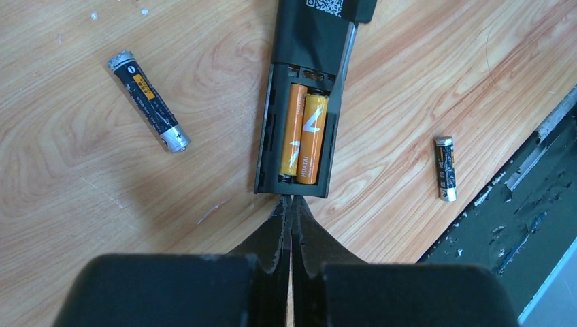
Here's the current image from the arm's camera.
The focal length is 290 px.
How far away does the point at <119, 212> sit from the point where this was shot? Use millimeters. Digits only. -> 123
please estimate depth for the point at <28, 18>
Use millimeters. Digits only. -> 105
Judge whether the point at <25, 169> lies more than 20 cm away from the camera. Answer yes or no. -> no
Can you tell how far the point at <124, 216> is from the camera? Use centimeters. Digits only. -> 12.4
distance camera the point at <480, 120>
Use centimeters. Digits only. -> 20.7
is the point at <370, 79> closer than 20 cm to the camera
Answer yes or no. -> yes
